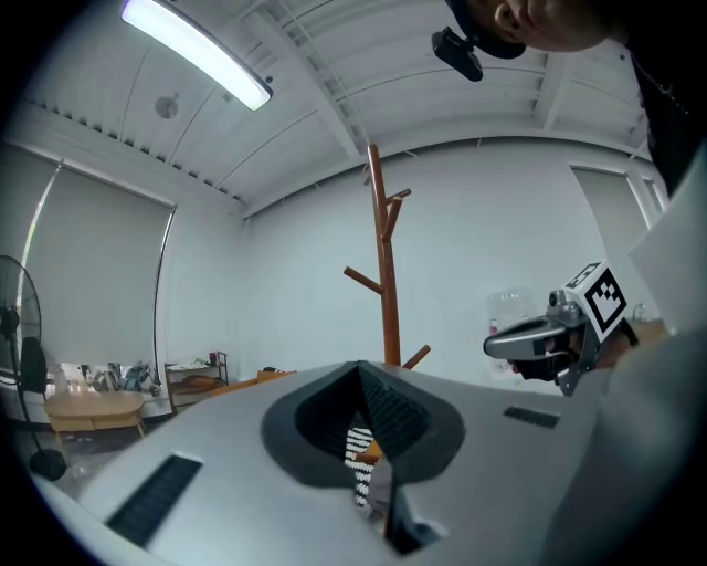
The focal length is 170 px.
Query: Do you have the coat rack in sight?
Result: Yes
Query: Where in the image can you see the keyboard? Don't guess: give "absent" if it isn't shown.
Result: absent
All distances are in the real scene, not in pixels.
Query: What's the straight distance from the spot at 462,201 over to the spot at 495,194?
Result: Straight line: 0.304 metres.
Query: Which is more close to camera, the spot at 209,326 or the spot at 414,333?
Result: That would be the spot at 414,333.
